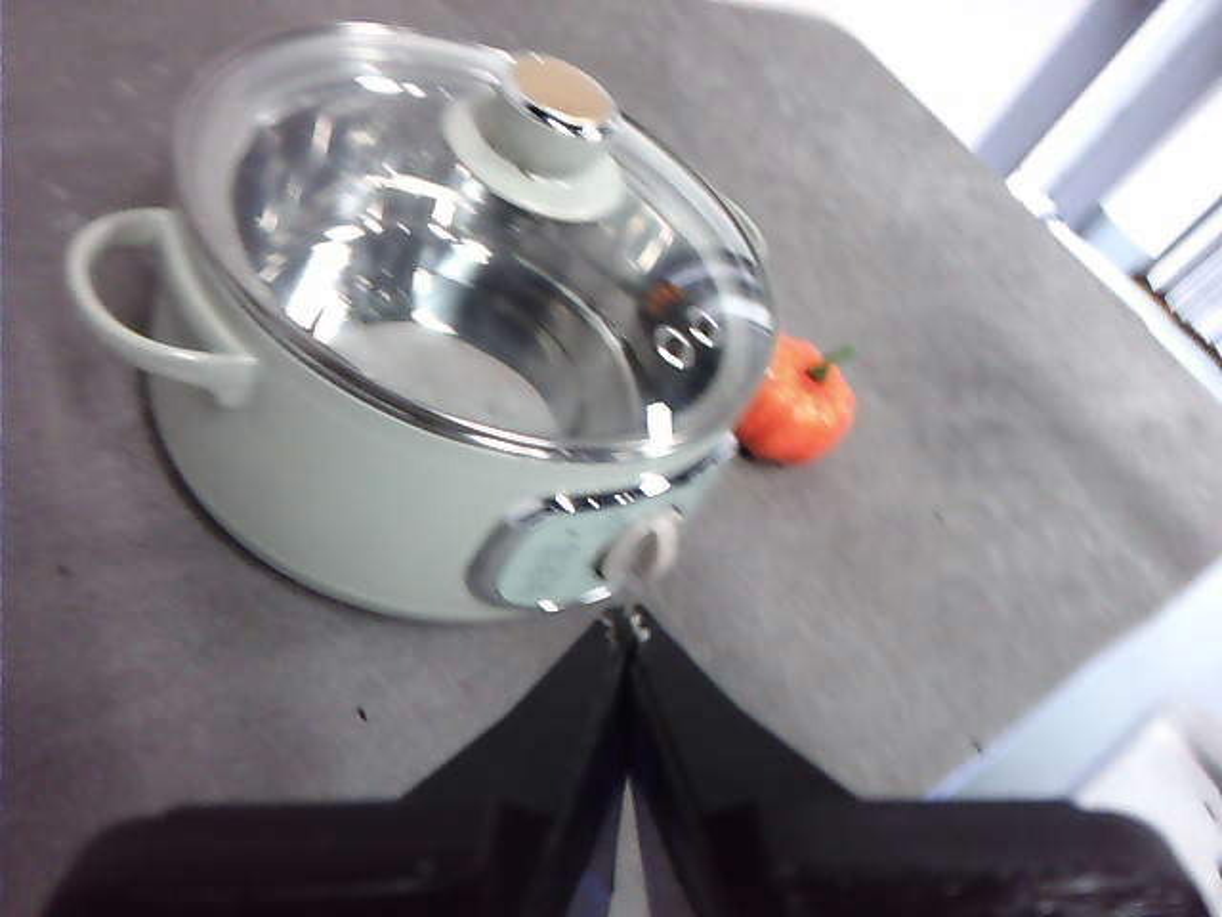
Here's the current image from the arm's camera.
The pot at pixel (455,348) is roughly 9.1 inches across.
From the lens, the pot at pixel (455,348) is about 18.5 inches away.
